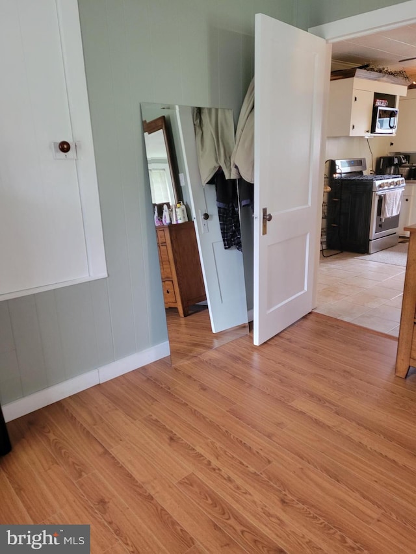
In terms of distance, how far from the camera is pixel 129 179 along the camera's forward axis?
2240mm

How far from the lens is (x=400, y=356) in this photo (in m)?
2.32

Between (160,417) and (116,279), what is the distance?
815 millimetres

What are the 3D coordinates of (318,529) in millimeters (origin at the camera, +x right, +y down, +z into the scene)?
(398, 907, 1413)

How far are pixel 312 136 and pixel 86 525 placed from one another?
2.70 meters

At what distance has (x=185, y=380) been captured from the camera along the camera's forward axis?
7.76ft

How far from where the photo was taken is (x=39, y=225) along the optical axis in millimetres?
1963

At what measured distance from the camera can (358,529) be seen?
1413 millimetres

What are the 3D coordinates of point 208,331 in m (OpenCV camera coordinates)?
(0.00, 0.38, 2.77)

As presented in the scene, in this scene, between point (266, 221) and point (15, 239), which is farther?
point (266, 221)

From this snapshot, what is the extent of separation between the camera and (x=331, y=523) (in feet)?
4.71

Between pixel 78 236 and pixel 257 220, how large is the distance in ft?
3.57

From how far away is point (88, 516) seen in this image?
1.49 meters

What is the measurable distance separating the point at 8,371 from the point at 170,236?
1.16 meters

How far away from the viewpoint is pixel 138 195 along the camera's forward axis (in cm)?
230

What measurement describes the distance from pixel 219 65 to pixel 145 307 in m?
1.60

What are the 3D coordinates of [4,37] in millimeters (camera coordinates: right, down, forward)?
(-888, -1042, 1717)

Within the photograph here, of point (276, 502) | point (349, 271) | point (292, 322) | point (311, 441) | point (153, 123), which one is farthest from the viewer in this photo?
point (349, 271)

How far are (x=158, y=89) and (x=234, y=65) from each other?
2.15 feet

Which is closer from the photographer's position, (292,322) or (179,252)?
(179,252)

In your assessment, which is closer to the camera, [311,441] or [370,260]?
[311,441]

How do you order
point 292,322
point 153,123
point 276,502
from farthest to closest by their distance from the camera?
1. point 292,322
2. point 153,123
3. point 276,502

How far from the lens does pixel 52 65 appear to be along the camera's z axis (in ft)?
6.16
